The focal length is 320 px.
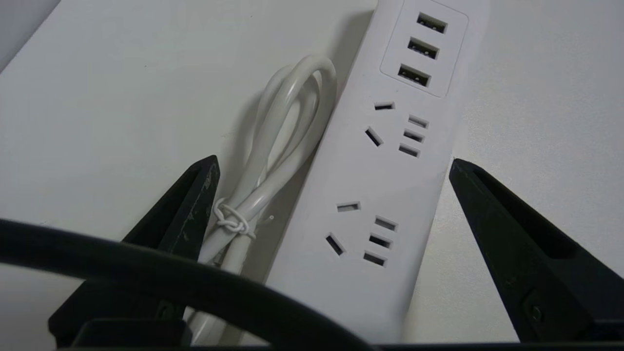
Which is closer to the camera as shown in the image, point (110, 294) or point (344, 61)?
point (110, 294)

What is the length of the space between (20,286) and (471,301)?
18.0cm

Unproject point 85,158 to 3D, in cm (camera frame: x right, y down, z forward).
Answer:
(-9.5, -0.8, 13.1)

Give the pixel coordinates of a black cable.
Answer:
(195, 277)

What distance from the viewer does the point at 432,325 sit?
0.131 metres

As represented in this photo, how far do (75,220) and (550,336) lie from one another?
16.1 cm

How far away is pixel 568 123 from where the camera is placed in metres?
0.160

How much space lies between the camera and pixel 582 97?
16.5 cm

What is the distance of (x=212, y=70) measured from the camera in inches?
5.76

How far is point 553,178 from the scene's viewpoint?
152mm

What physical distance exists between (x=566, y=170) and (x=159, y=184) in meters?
0.192

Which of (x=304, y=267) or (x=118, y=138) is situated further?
(x=118, y=138)

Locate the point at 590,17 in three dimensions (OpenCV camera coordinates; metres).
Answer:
(0.159, -0.091, 0.178)

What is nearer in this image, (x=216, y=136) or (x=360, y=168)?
(x=360, y=168)

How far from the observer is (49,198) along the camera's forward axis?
12.5cm

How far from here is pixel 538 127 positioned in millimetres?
157

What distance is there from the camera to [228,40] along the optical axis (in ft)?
0.491

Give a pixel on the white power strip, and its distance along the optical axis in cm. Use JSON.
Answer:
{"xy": [370, 171], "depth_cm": 11.1}

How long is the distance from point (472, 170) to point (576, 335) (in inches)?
2.32
